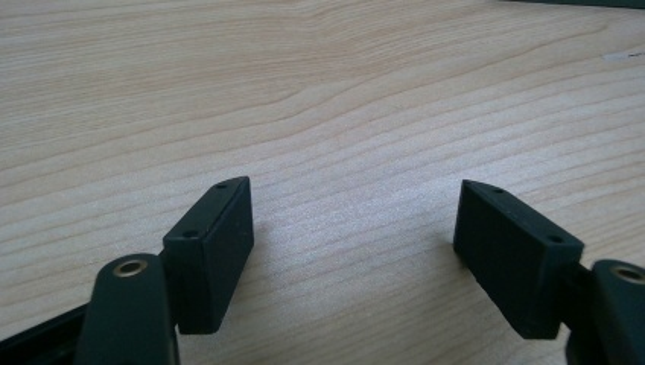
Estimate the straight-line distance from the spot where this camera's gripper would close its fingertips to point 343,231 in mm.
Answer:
10

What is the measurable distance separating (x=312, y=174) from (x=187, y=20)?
10.8 cm

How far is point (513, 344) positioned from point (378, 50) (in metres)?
0.127

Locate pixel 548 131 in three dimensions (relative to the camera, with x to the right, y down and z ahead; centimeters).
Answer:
(9.1, -2.1, 13.2)

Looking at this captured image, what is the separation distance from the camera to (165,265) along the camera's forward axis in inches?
2.54

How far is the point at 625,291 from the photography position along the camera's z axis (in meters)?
0.055

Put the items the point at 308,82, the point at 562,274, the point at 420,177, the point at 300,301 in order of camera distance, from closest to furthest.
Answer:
the point at 562,274, the point at 300,301, the point at 420,177, the point at 308,82

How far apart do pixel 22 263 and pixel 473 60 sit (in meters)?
0.191

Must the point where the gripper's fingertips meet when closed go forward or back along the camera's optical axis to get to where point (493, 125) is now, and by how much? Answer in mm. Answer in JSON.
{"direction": "forward", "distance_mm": 20}

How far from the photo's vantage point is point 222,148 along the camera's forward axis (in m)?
0.127

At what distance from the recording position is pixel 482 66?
15.0 cm

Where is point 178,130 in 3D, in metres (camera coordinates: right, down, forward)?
(-0.057, -0.021, 0.131)

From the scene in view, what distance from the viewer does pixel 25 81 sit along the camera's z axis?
0.142 meters

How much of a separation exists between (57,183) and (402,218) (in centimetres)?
12.4

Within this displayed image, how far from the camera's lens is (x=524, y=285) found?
0.068 meters

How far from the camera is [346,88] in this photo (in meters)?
0.143

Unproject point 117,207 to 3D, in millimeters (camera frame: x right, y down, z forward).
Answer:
(-71, 9, 114)

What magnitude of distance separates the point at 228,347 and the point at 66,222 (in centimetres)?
7.1

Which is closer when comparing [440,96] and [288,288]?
[288,288]

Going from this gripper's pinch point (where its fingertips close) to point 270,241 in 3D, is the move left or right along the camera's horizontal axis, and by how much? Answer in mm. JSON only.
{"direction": "left", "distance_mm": 27}

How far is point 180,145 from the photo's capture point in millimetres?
127

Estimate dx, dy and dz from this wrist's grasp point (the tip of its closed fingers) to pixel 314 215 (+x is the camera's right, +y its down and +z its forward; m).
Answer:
(-0.013, 0.004, 0.001)

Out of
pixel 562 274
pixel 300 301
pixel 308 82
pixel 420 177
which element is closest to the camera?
pixel 562 274

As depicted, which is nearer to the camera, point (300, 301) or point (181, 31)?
point (300, 301)

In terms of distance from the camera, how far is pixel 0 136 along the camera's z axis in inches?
5.01

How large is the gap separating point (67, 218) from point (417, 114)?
13.4 cm

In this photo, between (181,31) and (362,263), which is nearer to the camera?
(362,263)
